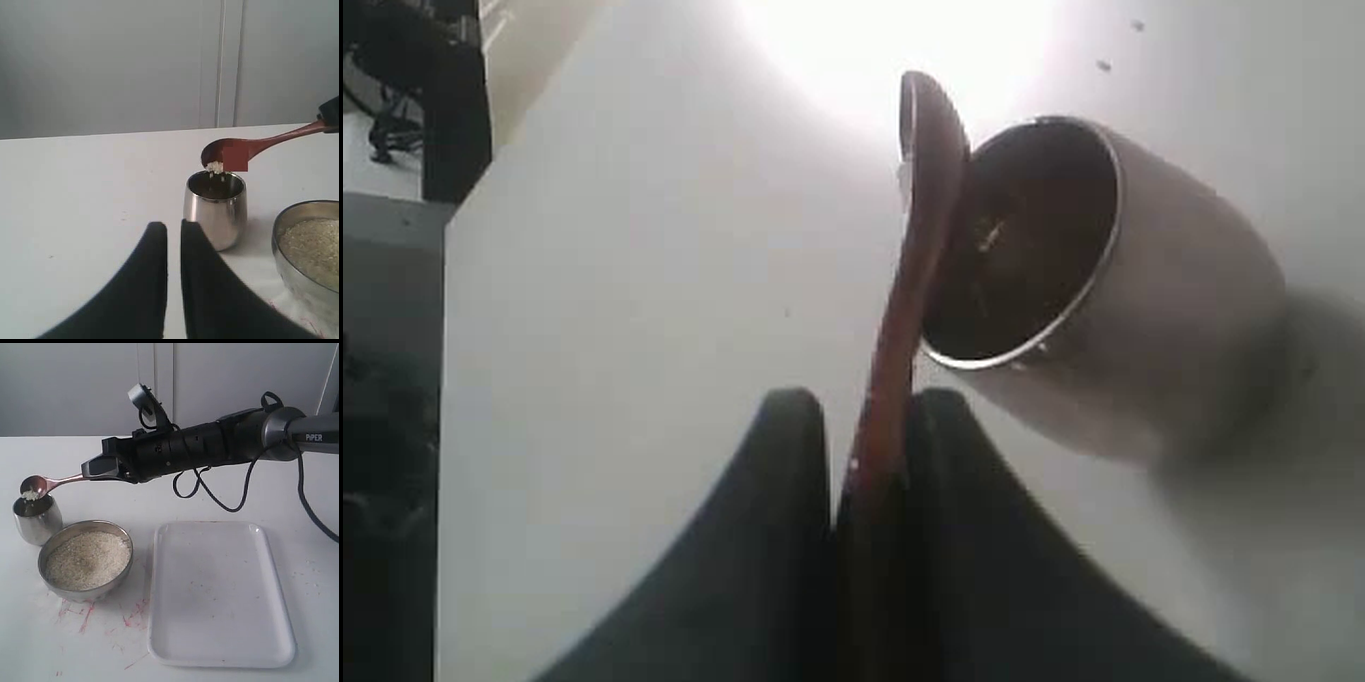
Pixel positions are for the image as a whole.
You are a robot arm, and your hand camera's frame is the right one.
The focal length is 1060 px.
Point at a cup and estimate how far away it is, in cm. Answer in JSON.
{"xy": [1096, 281], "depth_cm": 21.9}
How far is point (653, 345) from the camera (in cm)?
53.2
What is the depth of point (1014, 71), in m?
0.41
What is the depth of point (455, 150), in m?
1.34
